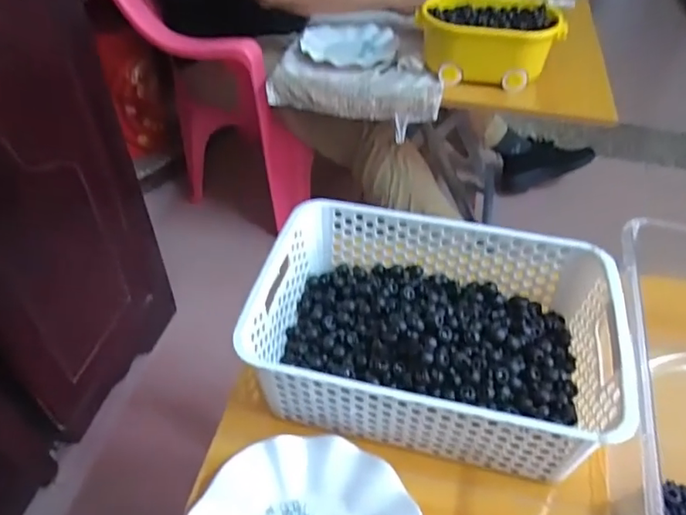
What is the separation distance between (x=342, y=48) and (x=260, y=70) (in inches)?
6.53

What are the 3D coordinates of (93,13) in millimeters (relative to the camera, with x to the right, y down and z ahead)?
(-583, -571, 1270)

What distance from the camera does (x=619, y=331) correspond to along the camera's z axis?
17.07 inches

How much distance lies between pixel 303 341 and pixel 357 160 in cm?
67.0

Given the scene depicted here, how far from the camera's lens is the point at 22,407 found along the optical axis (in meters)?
0.85

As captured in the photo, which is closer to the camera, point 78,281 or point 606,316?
point 606,316

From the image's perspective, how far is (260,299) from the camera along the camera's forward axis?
47.4 cm

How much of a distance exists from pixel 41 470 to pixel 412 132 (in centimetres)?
95.6

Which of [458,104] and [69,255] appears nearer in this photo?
[69,255]

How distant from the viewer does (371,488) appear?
44.8cm

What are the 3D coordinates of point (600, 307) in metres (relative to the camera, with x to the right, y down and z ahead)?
(0.230, 0.044, 0.484)

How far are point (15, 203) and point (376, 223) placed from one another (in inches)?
19.18

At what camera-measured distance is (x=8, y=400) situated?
2.692 feet

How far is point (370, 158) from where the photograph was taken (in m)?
1.12

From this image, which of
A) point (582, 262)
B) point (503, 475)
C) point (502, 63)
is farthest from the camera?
point (502, 63)

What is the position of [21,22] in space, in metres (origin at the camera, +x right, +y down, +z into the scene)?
(-0.394, -0.287, 0.664)

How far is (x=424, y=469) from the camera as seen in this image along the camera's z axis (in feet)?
1.54

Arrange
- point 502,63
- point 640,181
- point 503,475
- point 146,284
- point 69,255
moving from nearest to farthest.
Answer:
point 503,475, point 69,255, point 502,63, point 146,284, point 640,181

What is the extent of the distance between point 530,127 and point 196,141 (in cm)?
106.9

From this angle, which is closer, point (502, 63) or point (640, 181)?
point (502, 63)

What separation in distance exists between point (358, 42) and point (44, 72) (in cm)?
57.4

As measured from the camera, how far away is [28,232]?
29.29 inches

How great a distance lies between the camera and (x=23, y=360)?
79.2 centimetres
